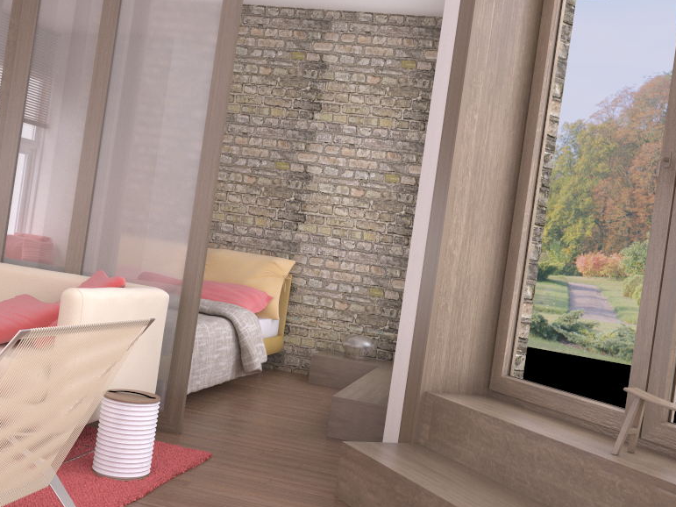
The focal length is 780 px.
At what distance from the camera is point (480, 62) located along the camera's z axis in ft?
11.9

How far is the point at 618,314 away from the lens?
3.14m

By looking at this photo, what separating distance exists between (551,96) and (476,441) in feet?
5.30

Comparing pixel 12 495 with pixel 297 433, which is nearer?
pixel 12 495

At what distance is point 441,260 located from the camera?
3.58 meters

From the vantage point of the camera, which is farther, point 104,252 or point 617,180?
point 104,252

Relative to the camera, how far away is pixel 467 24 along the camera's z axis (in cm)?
362

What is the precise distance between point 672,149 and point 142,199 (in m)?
2.61

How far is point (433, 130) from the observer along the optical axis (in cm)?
380

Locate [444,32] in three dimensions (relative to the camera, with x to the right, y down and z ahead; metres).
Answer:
(0.52, -1.08, 3.83)

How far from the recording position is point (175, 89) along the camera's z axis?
13.7 ft

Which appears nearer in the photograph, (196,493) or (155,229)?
(196,493)

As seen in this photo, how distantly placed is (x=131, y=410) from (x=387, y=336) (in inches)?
150

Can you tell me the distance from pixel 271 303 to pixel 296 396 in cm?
110

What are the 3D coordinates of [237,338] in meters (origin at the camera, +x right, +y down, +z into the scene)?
(-0.72, 0.60, 5.52)

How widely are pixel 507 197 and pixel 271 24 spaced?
13.2 ft

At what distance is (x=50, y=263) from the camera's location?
4325 millimetres

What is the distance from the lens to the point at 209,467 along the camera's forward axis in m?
3.52

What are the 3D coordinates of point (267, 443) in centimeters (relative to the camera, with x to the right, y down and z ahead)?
(-38, 102, 415)

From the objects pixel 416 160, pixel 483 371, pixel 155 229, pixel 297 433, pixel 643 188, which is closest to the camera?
pixel 643 188

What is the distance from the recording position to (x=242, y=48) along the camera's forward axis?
710cm

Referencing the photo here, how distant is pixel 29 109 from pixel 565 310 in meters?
3.11

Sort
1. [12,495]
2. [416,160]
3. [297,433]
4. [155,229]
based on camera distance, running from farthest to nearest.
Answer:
[416,160], [297,433], [155,229], [12,495]
